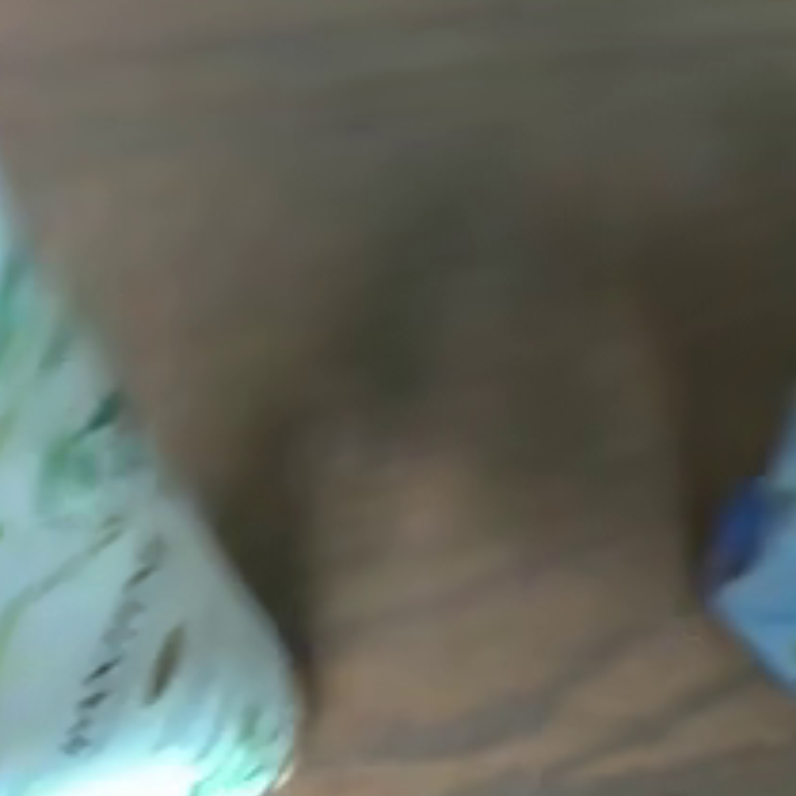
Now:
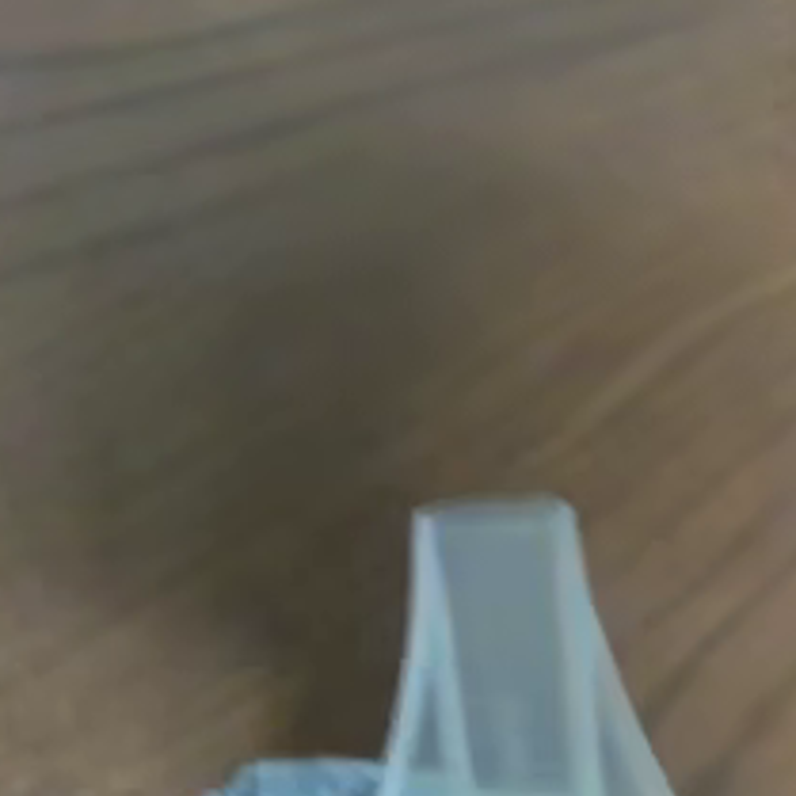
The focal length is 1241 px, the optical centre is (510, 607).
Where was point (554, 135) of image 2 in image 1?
out of view
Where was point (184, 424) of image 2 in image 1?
[722, 191]
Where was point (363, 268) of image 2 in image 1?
out of view
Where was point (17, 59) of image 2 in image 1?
out of view
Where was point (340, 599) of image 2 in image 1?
out of view
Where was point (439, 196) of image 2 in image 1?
out of view
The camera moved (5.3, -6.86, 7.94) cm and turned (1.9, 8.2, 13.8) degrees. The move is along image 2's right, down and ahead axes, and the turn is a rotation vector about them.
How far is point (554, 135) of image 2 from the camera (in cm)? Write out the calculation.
Same point in image 1: out of view, so can't triangulate
Depth: about 29.8 cm
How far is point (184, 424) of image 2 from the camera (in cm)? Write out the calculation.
Same point in image 1: (722, 191)
Lens distortion: small
Corrected for the turn = (722, 191) rotated by (-1.9, -8.2, -13.8) degrees = (445, 223)
Parallax in x = 445 - 184 = 261 px
Pixels from centre = 445 - 510 = -65 px
Depth = (focal length * move right - pixels from centre * move ahead) / parallax = (1241 * 5.3 - (-65) * 7.94) / 261 = (6577.3 - (-516.1)) / 261 = 7093.4 / 261 = 27.2 cm
